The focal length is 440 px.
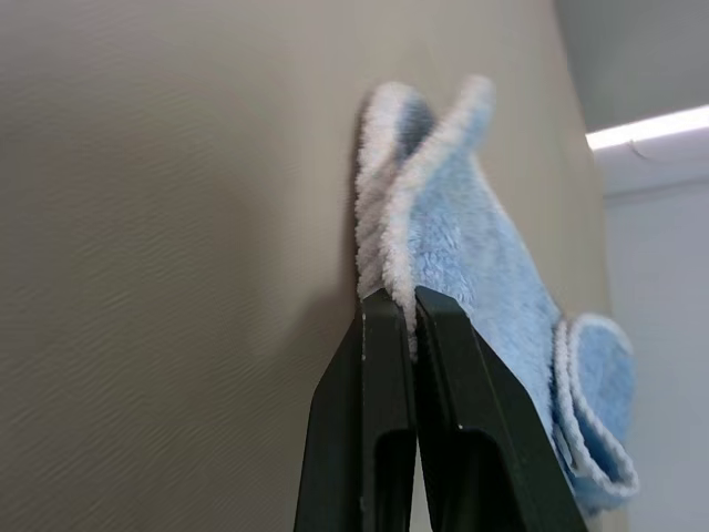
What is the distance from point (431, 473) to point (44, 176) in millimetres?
73

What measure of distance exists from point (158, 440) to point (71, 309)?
0.083 ft

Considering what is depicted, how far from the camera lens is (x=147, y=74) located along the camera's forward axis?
0.08 meters

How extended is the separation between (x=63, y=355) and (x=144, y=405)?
1.5cm

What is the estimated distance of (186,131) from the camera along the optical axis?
3.20 inches

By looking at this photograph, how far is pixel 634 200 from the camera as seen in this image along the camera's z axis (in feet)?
2.96

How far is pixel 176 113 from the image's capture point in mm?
80

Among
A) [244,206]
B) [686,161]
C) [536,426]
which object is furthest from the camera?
[686,161]

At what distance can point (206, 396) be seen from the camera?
3.09 inches

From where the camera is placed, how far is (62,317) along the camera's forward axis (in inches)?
2.49

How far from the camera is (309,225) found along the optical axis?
103 mm

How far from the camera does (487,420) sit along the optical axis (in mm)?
60

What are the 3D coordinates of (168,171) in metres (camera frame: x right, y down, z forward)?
(-0.033, -0.017, 0.078)

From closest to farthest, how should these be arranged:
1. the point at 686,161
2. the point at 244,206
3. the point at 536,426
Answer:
1. the point at 536,426
2. the point at 244,206
3. the point at 686,161

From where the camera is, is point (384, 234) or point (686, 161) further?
point (686, 161)

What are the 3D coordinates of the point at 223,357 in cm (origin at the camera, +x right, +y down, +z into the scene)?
(-2.5, 1.7, 8.2)

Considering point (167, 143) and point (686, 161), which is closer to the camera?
point (167, 143)

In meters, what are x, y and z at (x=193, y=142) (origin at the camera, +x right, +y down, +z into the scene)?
(-0.030, -0.024, 0.082)

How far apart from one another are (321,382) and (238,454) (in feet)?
0.09

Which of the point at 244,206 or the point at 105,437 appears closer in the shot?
the point at 105,437

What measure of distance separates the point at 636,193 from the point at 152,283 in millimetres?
1053

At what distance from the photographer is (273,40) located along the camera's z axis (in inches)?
3.98
